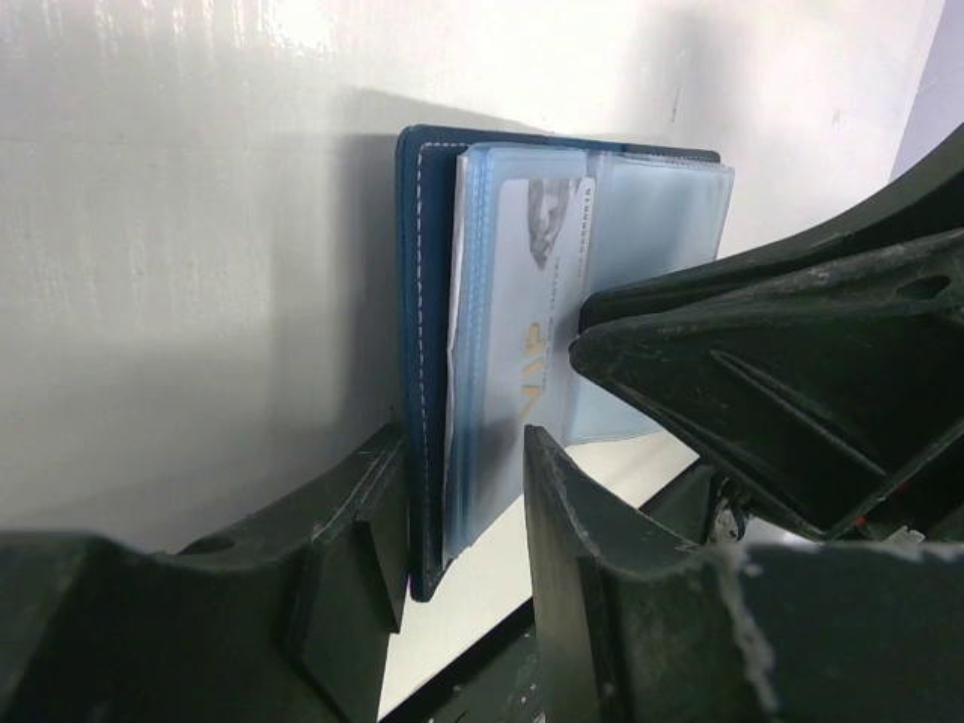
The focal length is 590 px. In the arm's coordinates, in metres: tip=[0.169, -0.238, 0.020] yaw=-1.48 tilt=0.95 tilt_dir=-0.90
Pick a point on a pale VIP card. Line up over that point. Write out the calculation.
Pale VIP card: pixel (544, 222)
Where the gripper would land: (470, 431)
Offset right in the image: about 0.022 m
Offset up in the image: about 0.049 m
Image right, in the arm's axes = (cos(yaw), sin(yaw)) = (cos(-1.48), sin(-1.48)) = (0.091, -0.996)
Image up, in the arm's axes = (-sin(yaw), cos(yaw)) = (0.996, 0.091)
Move = offset right * image right + offset up * image up = 0.022 * (0.091, -0.996) + 0.049 * (0.996, 0.091) = (0.051, -0.017) m
Goal = tip + move = (0.169, -0.238) + (0.051, -0.017) = (0.220, -0.255) m
Length of the move = sqrt(0.051^2 + (-0.017)^2) = 0.054 m
Lined up before the move (within 0.02 m)? 0.054 >= 0.02, so no
